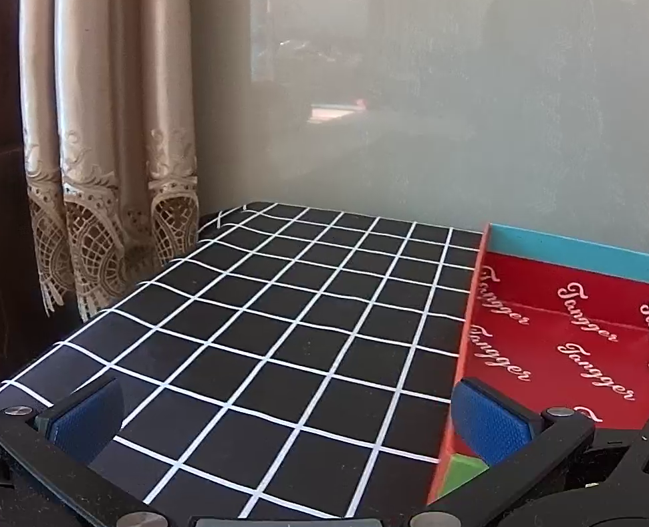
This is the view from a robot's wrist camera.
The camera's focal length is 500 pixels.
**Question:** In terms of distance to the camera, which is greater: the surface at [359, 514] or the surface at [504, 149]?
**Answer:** the surface at [504, 149]

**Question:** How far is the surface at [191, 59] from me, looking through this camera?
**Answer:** approx. 541mm

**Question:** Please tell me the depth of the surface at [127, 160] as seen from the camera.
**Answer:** approx. 560mm

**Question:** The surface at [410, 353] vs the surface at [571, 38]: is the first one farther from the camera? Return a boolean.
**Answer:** false

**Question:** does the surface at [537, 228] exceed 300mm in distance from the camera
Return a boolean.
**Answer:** true

